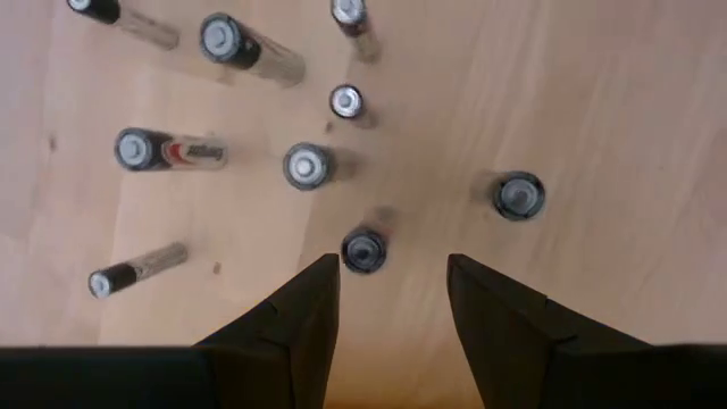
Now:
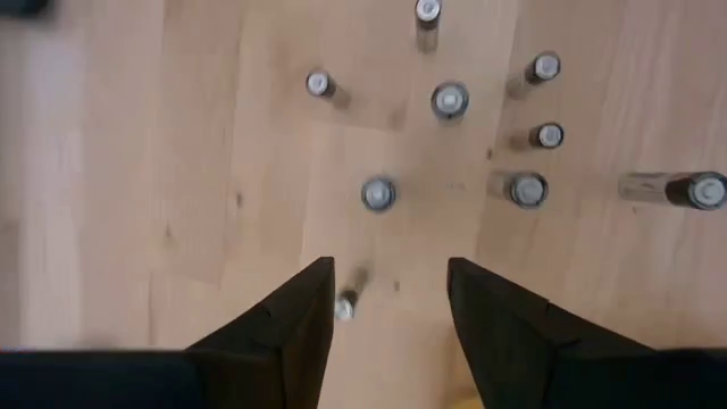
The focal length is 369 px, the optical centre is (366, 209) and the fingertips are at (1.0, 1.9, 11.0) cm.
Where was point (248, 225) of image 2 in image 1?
[60, 175]
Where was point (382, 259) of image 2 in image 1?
[202, 234]
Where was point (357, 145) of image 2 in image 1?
[183, 95]
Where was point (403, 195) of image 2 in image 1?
[230, 161]
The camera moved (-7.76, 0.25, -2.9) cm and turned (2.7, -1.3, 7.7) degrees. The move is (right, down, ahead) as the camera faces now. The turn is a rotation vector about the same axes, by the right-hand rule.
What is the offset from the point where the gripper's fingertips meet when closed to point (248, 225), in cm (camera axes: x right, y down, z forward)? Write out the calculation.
Same point in image 1: (60, 175)
Lens distortion: small
With the camera's turn undone = (60, 175) rotated by (-2.7, 1.3, -7.7) degrees = (73, 233)
Shift in x = 73 − 248 = -175 px
Pixels from centre = 73 − 366 = -293 px
Depth = (focal length × move right − pixels from centre × move ahead) / shift = (369 × (-7.76) − (-293) × (-2.9)) / (-175) = (-2863.44 − 849.7) / (-175) = -3713.14 / (-175) = 21.2 cm
Right of the camera = (x − centre x) × depth / focal length = (248 − 366) × 21.2 / 369 = -6.8 cm
Down from the camera = (y − centre y) × depth / focal length = (225 − 209) × 21.2 / 369 = 0.9 cm
From the fingertips = (right, down, depth) − fingertips = (-6.8, 0.9, 21.2) − (1.0, 1.9, 11.0) = (-7.8, -1.0, 10.2) cm
Is that point where the fingertips would close? no
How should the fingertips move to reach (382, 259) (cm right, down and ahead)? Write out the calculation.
Same point in image 1: (202, 234)
Lens distortion: small
With the camera's turn undone = (202, 234) rotated by (-2.7, 1.3, -7.7) degrees = (217, 272)
Shift in x = 217 − 382 = -165 px
Pixels from centre = 217 − 366 = -149 px
Depth = (focal length × move right − pixels from centre × move ahead) / shift = (369 × (-7.76) − (-149) × (-2.9)) / (-165) = (-2863.44 − 432.1) / (-165) = -3295.54 / (-165) = 20.0 cm
Right of the camera = (x − centre x) × depth / focal length = (382 − 366) × 20.0 / 369 = 0.9 cm
Down from the camera = (y − centre y) × depth / focal length = (259 − 209) × 20.0 / 369 = 2.7 cm
From the fingertips = (right, down, depth) − fingertips = (0.9, 2.7, 20.0) − (1.0, 1.9, 11.0) = (-0.1, 0.8, 9.0) cm
Is that point where the fingertips would close? no
